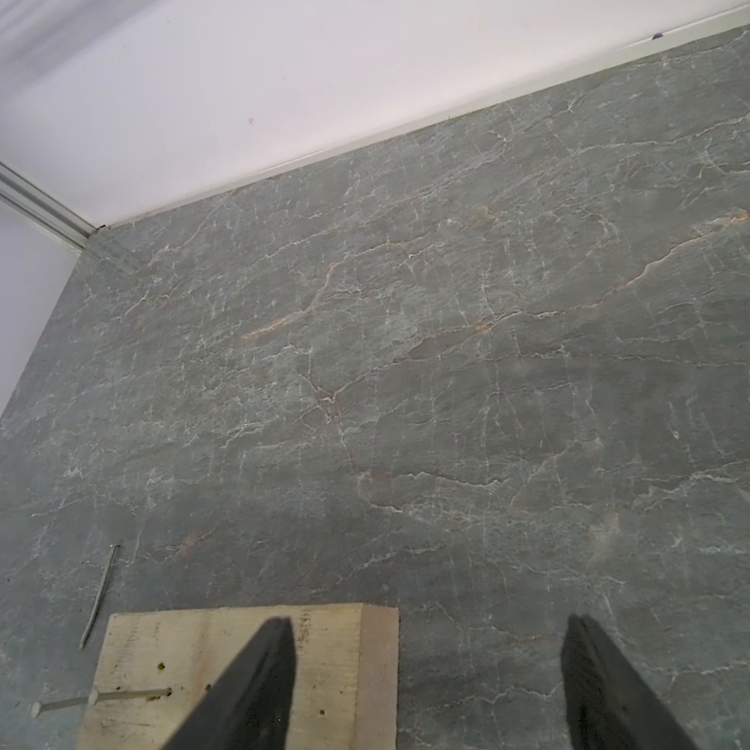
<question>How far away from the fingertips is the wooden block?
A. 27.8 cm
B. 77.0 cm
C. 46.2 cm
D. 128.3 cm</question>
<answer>A</answer>
